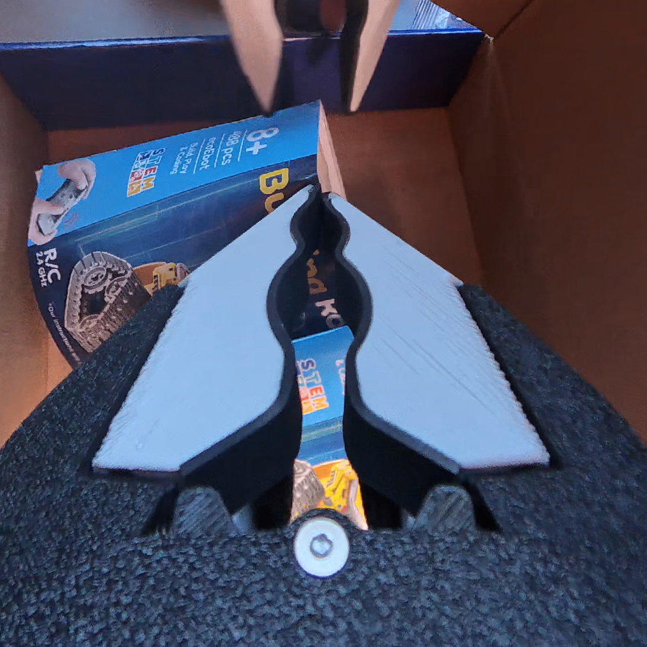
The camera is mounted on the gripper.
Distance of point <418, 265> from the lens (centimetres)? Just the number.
10.1
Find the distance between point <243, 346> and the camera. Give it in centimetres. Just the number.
8.4
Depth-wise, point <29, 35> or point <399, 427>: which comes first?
point <399, 427>
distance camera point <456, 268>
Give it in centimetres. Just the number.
25.2
